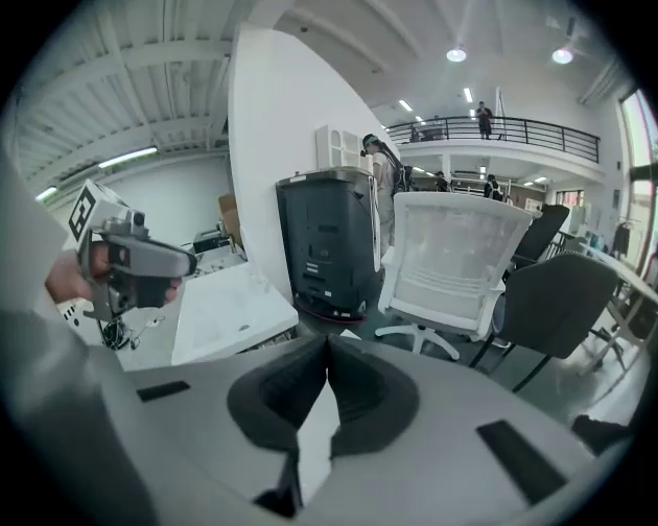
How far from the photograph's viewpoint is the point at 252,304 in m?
0.647

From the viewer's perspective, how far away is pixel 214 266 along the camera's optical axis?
101.2 cm

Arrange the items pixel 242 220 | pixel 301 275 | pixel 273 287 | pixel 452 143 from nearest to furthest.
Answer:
pixel 273 287, pixel 242 220, pixel 301 275, pixel 452 143

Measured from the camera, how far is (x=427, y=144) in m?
3.584

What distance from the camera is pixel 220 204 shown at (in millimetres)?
1580

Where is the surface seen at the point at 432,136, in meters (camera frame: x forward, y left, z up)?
(3.516, -3.225, 3.894)

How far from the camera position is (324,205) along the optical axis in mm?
843

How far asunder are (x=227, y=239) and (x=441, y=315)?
1.902 meters

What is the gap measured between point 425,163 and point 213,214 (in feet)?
19.608

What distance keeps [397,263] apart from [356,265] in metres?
0.369

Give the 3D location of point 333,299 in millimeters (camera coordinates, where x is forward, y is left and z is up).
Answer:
(1077, -33, -250)

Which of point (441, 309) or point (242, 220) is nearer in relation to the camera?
point (441, 309)

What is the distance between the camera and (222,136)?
6.940 feet

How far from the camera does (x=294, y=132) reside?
1.624m

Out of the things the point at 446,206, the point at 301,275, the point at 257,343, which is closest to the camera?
the point at 446,206

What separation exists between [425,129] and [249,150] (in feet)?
18.594

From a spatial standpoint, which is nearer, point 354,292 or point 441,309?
point 441,309

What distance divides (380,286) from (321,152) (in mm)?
1934

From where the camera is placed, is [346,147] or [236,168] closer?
[236,168]

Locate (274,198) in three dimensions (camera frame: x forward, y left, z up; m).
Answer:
(0.975, 0.367, 0.430)

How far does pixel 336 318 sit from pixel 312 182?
89.3 centimetres

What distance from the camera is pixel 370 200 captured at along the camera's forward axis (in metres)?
0.945

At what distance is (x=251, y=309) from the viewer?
0.616 metres
